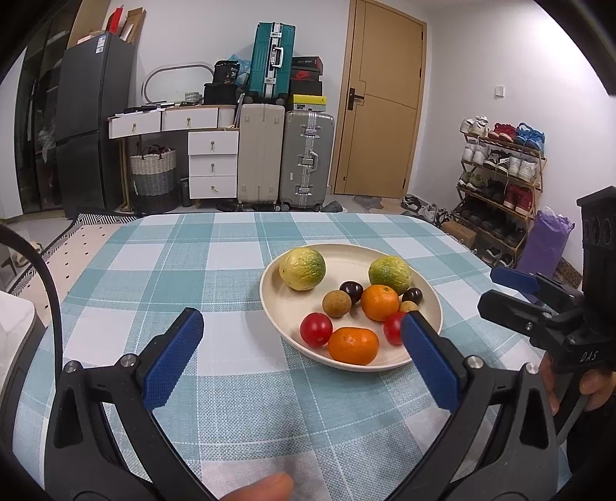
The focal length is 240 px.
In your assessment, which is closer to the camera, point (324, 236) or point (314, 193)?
point (324, 236)

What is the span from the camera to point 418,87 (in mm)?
2043

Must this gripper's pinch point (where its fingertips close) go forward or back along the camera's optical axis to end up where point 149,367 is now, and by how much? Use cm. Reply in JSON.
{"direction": "back", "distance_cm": 7.2}

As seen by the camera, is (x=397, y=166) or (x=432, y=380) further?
(x=397, y=166)

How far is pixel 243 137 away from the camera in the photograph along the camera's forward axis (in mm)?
1587

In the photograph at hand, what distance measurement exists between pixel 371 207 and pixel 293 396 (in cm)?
226.0

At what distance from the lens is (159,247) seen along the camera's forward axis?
0.35 meters

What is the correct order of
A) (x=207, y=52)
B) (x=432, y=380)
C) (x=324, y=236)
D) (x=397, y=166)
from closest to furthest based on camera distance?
1. (x=432, y=380)
2. (x=324, y=236)
3. (x=207, y=52)
4. (x=397, y=166)

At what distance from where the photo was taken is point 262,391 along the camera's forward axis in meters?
0.17

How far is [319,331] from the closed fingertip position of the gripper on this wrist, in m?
0.10

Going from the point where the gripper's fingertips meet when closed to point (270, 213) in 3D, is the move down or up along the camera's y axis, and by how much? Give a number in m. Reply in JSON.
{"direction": "up", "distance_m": 0.098}

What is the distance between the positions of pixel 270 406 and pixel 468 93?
8.974ft

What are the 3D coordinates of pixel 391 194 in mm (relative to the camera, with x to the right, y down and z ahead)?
(1068, -564, 2632)

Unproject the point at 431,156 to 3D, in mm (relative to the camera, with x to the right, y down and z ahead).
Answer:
(1456, -957, 2249)

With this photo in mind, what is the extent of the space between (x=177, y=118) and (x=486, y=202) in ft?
7.91

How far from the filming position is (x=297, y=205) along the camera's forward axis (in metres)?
1.87

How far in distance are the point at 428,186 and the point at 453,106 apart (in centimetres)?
98.7

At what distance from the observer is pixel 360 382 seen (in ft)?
0.63

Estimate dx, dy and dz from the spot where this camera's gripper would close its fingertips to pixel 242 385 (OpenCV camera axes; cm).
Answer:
(-5.2, 9.3, 4.7)

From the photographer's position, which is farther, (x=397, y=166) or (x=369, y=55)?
(x=397, y=166)

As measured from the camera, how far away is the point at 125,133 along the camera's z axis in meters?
1.27

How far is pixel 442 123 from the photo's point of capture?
6.576ft

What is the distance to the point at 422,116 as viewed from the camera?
222.4 centimetres

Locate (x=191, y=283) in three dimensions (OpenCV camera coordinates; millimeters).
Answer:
(-149, 56, 290)

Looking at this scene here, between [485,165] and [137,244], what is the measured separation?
207.9cm

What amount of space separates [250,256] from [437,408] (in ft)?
1.08

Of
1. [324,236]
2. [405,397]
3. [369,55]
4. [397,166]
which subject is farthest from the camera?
[397,166]
